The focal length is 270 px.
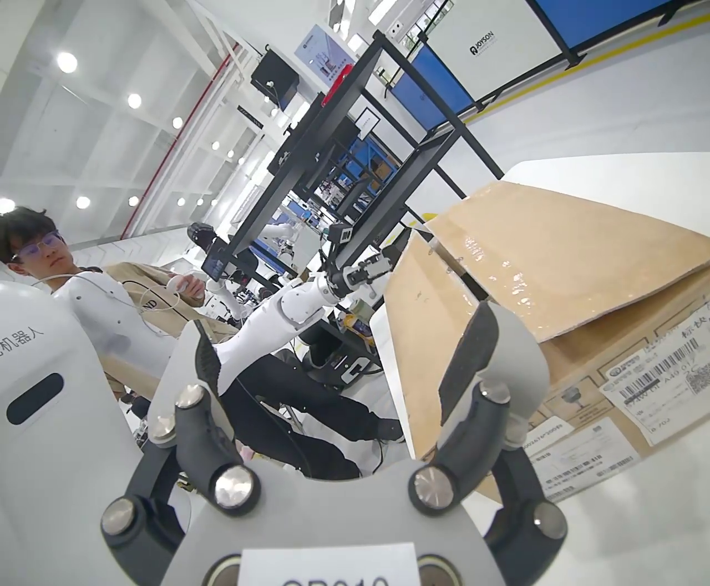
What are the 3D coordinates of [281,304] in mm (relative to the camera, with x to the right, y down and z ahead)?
(-163, 33, 615)

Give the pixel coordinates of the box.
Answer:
[553,265]

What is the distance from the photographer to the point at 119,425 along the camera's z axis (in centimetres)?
33.8

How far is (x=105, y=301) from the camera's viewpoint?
17.59 inches

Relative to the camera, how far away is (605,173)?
43.3 centimetres

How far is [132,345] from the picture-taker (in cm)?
48.3

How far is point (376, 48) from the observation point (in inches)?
26.94

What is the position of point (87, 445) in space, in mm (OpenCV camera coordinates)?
(-310, 179, 290)

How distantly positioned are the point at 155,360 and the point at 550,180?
2.888 feet

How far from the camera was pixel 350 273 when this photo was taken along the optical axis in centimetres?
54.7

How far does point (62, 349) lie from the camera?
0.992 ft

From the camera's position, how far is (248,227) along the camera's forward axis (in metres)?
0.819

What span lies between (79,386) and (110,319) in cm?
18.3
